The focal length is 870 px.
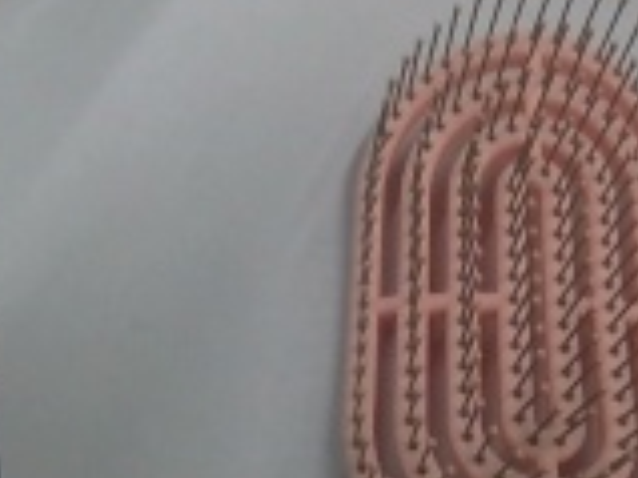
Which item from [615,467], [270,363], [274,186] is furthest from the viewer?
[274,186]

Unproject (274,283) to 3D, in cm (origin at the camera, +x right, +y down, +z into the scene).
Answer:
(-0.9, 1.0, 18.6)

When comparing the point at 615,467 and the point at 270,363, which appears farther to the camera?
the point at 270,363

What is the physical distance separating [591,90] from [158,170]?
0.321 ft

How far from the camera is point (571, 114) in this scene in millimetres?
189

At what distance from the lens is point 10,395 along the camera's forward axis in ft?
0.577

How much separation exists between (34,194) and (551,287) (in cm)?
11.5

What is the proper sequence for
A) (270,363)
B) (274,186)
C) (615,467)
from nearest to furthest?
(615,467), (270,363), (274,186)

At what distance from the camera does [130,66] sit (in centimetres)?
21.6

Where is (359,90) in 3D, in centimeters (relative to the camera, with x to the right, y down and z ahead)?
(1.0, -3.5, 21.1)

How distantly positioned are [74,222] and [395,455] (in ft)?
0.294

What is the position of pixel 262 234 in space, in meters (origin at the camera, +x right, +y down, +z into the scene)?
(-0.012, -0.001, 0.192)

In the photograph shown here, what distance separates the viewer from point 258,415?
17.2 centimetres

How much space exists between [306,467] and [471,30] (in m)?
0.115

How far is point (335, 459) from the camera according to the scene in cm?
16.8

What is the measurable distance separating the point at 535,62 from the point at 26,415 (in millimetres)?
130

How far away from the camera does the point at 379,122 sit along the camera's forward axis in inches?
7.42

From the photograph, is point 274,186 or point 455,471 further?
point 274,186

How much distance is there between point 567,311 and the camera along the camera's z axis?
0.166 metres

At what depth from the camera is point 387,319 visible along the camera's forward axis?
0.561ft

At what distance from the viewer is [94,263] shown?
0.190 meters

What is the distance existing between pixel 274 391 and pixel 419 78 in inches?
3.12
